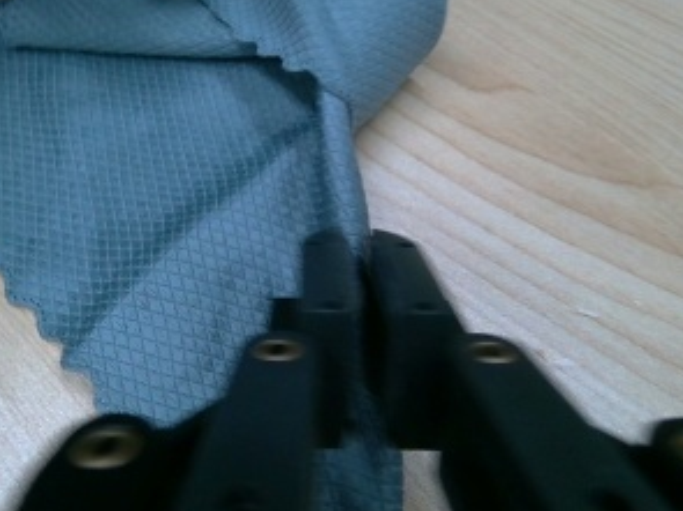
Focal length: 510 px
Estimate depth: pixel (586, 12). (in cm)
18.3
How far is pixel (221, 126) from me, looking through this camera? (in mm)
137
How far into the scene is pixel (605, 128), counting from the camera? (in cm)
15.7
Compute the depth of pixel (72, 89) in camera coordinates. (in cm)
14.5
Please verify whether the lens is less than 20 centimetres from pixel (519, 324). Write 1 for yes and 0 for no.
1
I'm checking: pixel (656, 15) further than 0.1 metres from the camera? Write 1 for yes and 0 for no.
1
